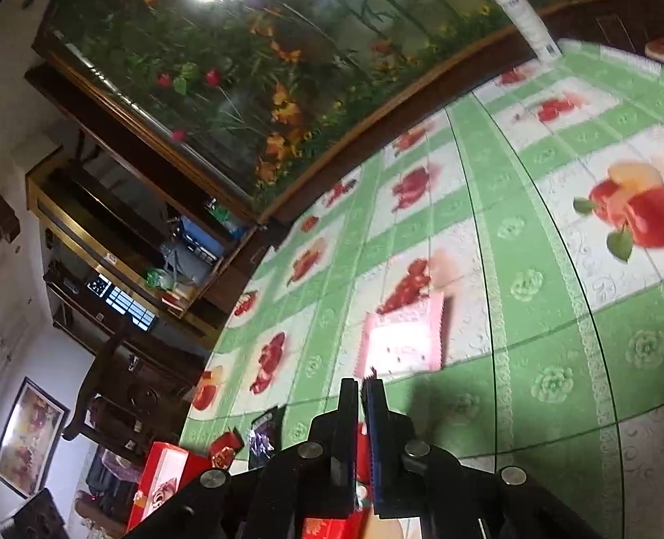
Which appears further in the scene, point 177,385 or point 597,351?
point 177,385

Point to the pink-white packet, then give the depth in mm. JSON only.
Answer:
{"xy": [406, 343], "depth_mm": 195}

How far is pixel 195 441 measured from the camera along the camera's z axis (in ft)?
1.32

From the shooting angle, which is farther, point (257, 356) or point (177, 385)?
point (177, 385)

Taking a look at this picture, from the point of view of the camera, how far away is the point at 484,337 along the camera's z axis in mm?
164

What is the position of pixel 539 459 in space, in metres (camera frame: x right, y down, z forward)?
(0.089, 0.080, 0.095)

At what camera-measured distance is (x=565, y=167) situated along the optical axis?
0.619 ft

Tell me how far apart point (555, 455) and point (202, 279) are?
197.1 cm

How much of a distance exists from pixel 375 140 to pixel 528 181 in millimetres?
1059

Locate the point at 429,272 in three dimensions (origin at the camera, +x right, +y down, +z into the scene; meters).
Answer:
(0.078, 0.002, 0.244)

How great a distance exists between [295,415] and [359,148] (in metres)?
1.16

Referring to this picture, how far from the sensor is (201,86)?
1.19 m

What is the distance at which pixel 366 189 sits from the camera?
0.50 metres

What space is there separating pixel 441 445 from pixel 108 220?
257.4cm

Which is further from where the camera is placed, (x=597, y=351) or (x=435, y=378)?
(x=435, y=378)

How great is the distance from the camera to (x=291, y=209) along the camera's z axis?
149.4cm

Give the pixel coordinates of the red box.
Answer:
(161, 486)

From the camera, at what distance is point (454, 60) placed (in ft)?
2.96

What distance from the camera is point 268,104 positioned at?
1222 mm
